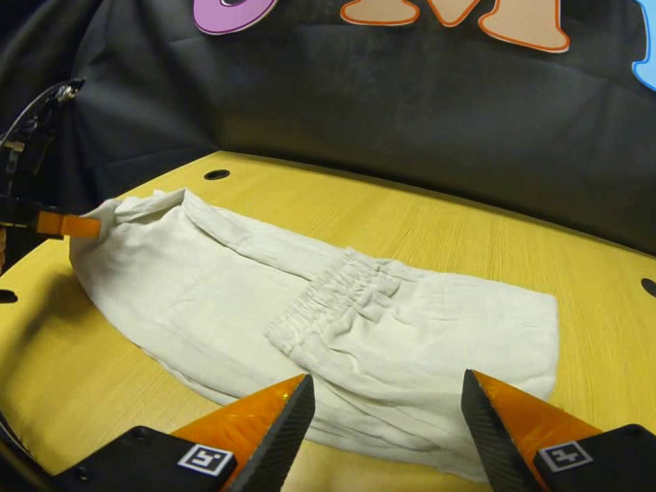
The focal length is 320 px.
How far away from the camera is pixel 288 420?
104mm

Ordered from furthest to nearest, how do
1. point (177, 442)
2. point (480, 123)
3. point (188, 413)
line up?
1. point (480, 123)
2. point (188, 413)
3. point (177, 442)

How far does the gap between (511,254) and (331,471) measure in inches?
15.49

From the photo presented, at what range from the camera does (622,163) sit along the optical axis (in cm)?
31.6

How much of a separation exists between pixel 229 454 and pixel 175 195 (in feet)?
1.694

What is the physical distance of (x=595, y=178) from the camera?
36.5 centimetres

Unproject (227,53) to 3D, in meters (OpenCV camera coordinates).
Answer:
(-0.241, -0.460, 0.523)

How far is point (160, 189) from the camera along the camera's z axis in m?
0.610

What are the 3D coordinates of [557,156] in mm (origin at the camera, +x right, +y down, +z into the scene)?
(365, -174, 385)

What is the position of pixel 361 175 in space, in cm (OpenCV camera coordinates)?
(6.8, -16.9, 64.1)

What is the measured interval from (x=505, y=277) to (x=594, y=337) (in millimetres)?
151

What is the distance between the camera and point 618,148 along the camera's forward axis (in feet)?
1.011

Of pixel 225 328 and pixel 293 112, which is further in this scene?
pixel 293 112

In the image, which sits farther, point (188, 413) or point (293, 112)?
point (293, 112)

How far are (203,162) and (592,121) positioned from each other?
0.854 metres

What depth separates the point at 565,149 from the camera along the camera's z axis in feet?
1.215

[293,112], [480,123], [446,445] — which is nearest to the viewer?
[446,445]

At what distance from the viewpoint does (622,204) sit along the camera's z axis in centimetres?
35.7

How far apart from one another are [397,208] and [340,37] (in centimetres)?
36.4

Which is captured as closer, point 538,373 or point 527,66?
point 538,373

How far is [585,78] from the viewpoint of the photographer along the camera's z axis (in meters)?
0.279

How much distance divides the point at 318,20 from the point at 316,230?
42.3 centimetres

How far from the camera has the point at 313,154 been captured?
63.0cm
